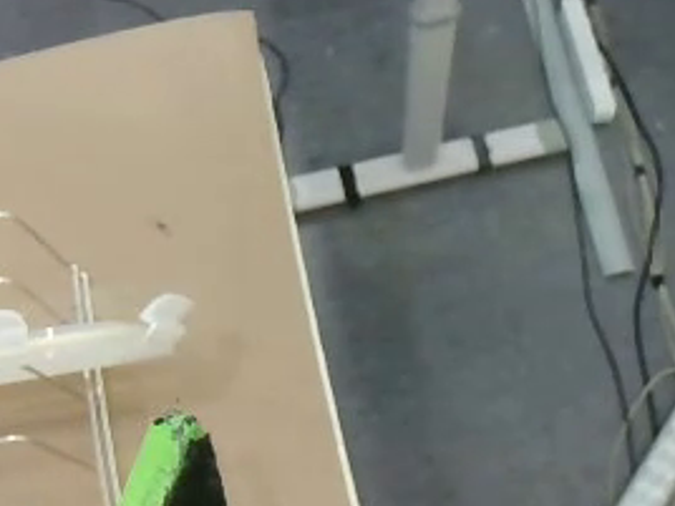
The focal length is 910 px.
Operator: depth of pixel column 28, row 195
Reply in plain English.
Robot: 0.54 meters.
Operator: Guess how far pixel column 537, row 409 is from the lens. Reply in plain English.
Robot: Roughly 1.34 meters from the viewpoint.
Operator: Calculate the distance from pixel column 28, row 195 to pixel column 396, row 237. Reply in plain English.
Robot: The distance is about 0.98 meters.
